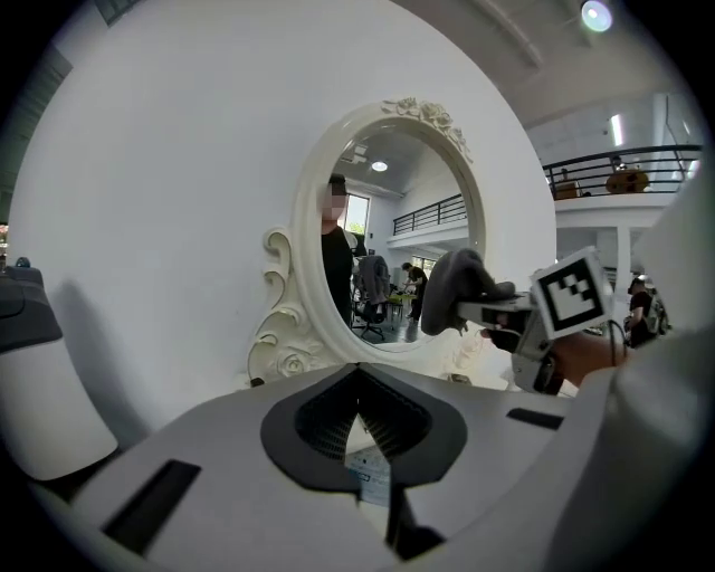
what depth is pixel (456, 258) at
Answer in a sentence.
I'd say 0.203m.
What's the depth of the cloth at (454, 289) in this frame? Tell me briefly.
Around 0.208m.
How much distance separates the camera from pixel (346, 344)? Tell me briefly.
Around 0.306m.
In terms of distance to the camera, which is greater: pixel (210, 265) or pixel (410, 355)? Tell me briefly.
Pixel (410, 355), I'd say.
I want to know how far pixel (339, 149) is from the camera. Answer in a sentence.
Its depth is about 0.257m.
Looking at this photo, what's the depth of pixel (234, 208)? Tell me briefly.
Close to 0.217m.
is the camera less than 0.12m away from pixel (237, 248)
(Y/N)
N.
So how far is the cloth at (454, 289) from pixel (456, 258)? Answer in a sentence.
The distance is about 0.042m.
